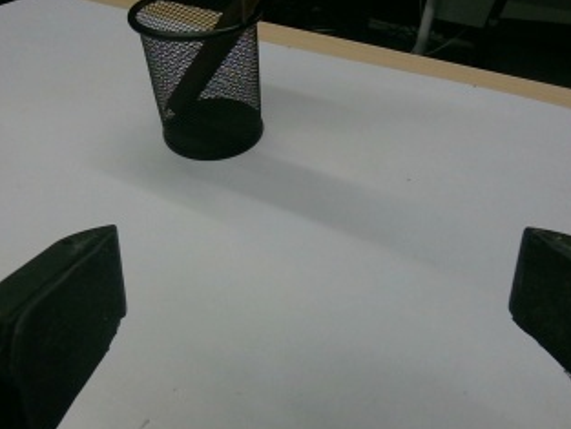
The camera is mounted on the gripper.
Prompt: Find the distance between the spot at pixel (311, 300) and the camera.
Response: around 223 mm

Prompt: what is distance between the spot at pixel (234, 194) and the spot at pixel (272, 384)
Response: around 135 mm

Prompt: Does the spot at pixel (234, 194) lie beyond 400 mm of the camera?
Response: no

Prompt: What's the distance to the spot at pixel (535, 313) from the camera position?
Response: around 83 mm

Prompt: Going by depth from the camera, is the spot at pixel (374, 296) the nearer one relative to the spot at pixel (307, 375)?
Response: no

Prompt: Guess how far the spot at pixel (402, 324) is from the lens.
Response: around 213 mm

